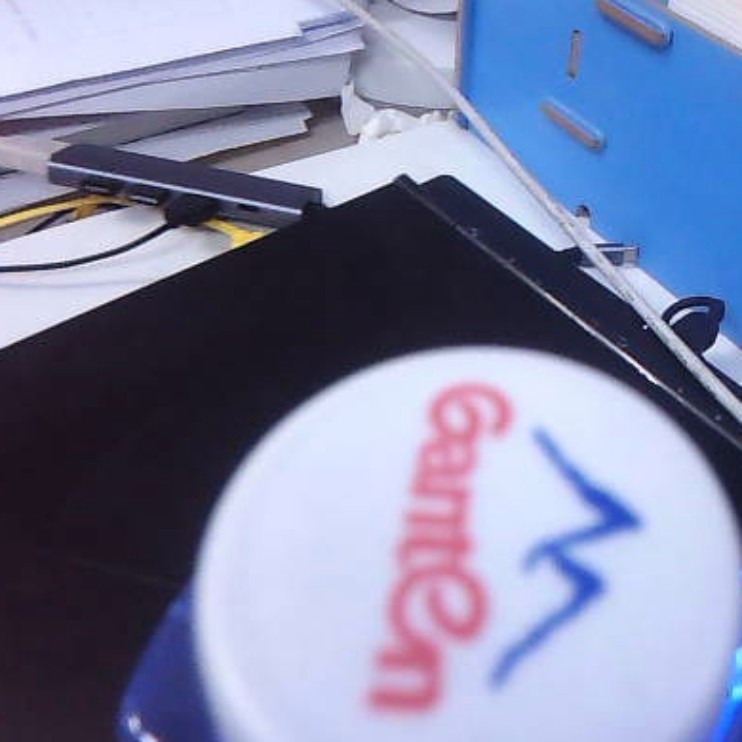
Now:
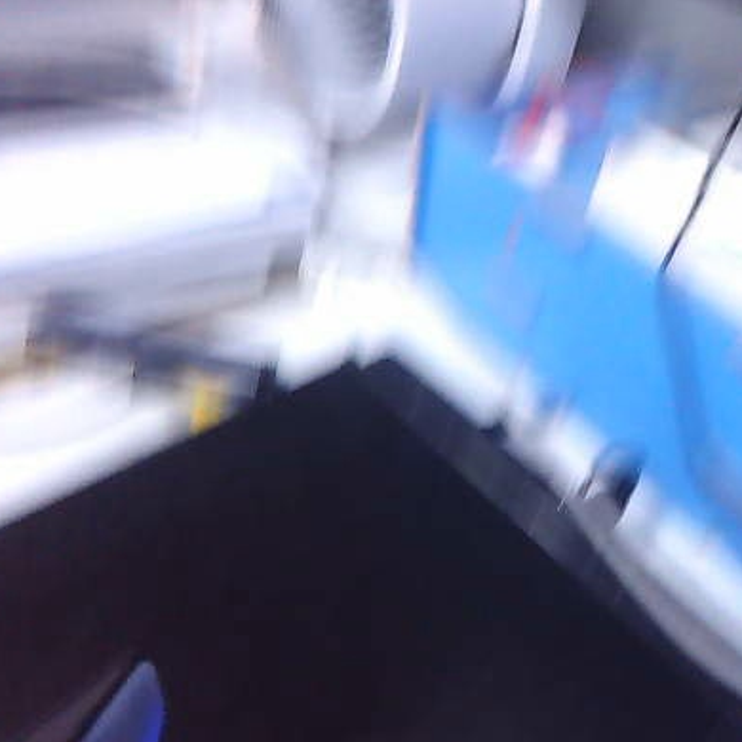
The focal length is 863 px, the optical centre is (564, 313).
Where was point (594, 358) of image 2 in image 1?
[672, 186]
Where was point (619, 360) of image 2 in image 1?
[701, 186]
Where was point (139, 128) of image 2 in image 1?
out of view
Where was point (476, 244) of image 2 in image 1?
[535, 66]
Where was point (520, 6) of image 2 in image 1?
out of view
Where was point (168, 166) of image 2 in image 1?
out of view
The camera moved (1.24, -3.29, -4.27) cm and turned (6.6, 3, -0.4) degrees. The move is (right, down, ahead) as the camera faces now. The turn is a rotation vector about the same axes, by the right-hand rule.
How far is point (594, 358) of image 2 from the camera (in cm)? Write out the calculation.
Same point in image 1: (672, 186)
Lens distortion: small
With the camera's turn undone = (672, 186) rotated by (-6.6, -3, 0.4) degrees = (626, 287)
Shift in y = 287 - 358 = -71 px
Pixels from centre = 287 - 313 = -26 px
Depth = (focal length * move down - pixels from centre * move ahead) / shift = (863 * (-3.29) - (-26) * (-4.27)) / (-71) = (-2839.27 - 111.02) / (-71) = -2950.29 / (-71) = 41.6 cm
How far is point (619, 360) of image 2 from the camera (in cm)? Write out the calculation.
Same point in image 1: (701, 186)
Lens distortion: small
With the camera's turn undone = (701, 186) rotated by (-6.6, -3, 0.4) degrees = (654, 288)
Shift in y = 288 - 360 = -72 px
Pixels from centre = 288 - 313 = -25 px
Depth = (focal length * move down - pixels from centre * move ahead) / shift = (863 * (-3.29) - (-25) * (-4.27)) / (-72) = (-2839.27 - 106.75) / (-72) = -2946.02 / (-72) = 40.9 cm
